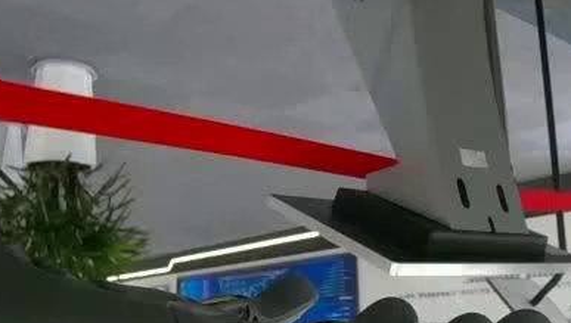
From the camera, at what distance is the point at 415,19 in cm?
105.8

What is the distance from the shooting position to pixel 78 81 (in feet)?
9.707

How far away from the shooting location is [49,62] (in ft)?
9.639

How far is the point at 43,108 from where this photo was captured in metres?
0.833

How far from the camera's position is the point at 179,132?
3.067 ft
